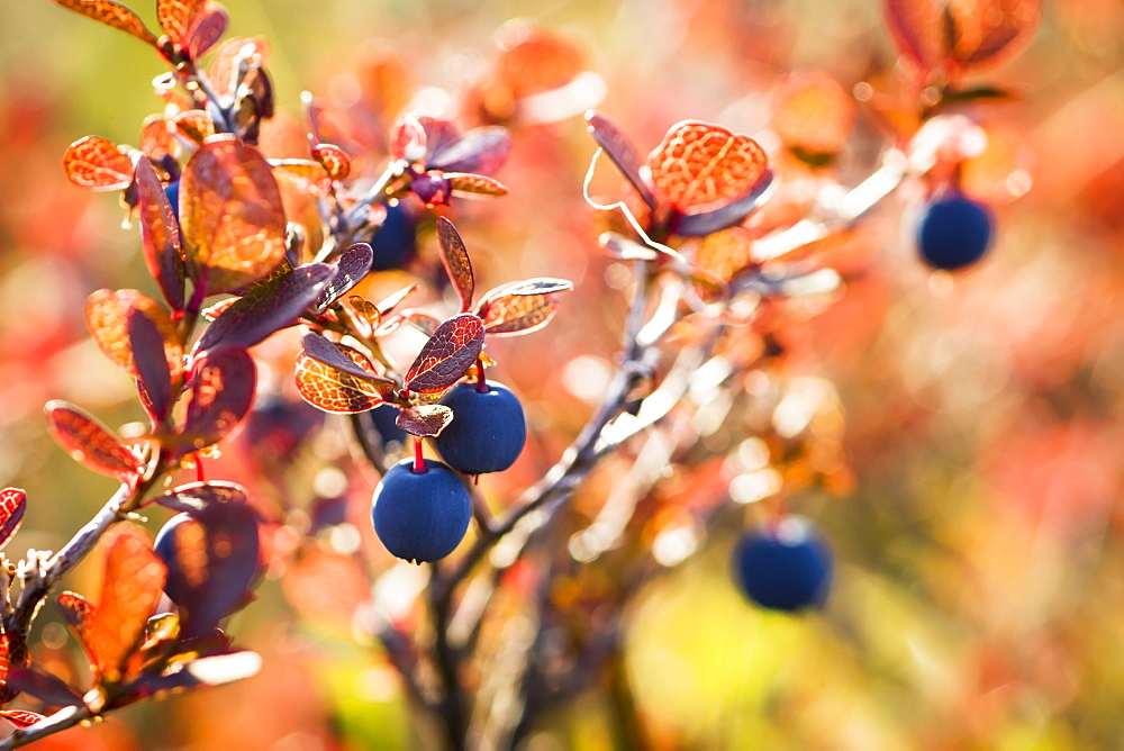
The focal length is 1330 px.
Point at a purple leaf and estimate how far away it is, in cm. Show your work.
Pixel: (266, 309)
Opposite edges: (197, 352), (334, 269)
Apparent span = sqrt((334 - 197)**2 + (352 - 269)**2) = 160 px
Real span ~ 1.3 cm
Distance = focal length * real span / apparent span = 1330 * 1.3 / 160 = 10.8 cm
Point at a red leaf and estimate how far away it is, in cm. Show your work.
Pixel: (230, 216)
Opposite edges: (225, 135), (235, 290)
Apparent span = sqrt((235 - 225)**2 + (290 - 135)**2) = 155 px
Real span ~ 1.3 cm
Distance = focal length * real span / apparent span = 1330 * 1.3 / 155 = 11.2 cm
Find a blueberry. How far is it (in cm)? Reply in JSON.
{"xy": [420, 510], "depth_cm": 12.1}
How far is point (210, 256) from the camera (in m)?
0.108
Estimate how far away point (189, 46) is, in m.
0.129
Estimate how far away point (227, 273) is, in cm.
10.9
